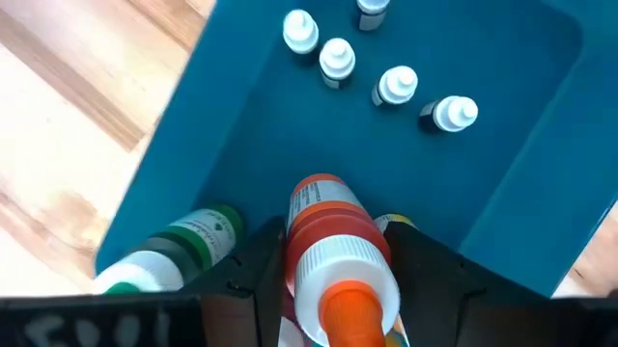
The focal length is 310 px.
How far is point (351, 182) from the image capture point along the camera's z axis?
0.198 meters

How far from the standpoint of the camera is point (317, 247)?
0.083 metres

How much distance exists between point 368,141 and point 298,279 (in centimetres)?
13.0

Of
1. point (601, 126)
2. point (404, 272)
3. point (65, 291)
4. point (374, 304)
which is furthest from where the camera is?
point (65, 291)

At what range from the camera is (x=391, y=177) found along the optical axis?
0.643ft

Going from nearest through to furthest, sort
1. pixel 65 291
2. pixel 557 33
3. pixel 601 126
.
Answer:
pixel 601 126 → pixel 557 33 → pixel 65 291

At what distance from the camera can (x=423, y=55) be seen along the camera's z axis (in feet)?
0.614

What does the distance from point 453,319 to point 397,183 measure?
0.133 metres

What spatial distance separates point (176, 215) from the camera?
188 millimetres

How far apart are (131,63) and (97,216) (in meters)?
0.105

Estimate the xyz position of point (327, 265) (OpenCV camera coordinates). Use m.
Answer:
(0.004, 0.021, 0.075)

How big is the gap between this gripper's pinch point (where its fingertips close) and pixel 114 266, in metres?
0.084

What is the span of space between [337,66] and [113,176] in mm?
164

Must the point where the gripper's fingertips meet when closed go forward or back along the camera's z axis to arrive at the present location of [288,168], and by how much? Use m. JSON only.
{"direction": "forward", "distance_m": 0.090}

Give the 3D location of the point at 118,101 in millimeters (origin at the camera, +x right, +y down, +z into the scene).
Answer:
(-126, -49, 201)

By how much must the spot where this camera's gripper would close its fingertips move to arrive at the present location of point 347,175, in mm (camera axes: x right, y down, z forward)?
(12, -20, 88)

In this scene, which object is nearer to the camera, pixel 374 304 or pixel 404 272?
pixel 374 304

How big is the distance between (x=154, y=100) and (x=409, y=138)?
16.4cm

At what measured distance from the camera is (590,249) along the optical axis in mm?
194

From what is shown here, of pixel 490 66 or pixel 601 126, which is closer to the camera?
pixel 601 126

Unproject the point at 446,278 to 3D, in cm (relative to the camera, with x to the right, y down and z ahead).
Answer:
(3.0, 2.3, 7.0)

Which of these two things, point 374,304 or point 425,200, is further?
point 425,200

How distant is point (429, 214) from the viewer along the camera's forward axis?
197 millimetres

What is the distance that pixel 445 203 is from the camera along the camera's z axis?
0.196 metres

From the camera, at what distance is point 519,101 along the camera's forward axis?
7.36 inches

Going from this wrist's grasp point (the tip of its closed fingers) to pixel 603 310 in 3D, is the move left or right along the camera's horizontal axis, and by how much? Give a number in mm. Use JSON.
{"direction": "right", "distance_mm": 25}

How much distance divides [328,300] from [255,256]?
0.020 metres
